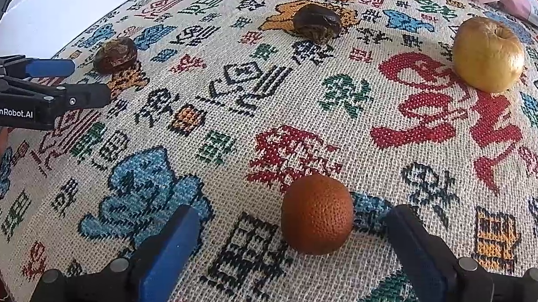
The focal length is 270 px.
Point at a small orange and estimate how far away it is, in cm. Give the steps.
Pixel: (317, 214)
Edges: (280, 214), (354, 214)
Size in the image = 354 − 280 = 74 px
Physical size ≈ 2.8 cm
Depth = focal length × physical size ÷ size in the image = 270 × 2.8 ÷ 74 = 10.2 cm
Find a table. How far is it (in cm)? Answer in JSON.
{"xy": [243, 96], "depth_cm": 17.4}
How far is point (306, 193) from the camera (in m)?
0.10
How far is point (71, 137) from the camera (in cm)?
15.2
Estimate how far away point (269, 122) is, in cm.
15.8
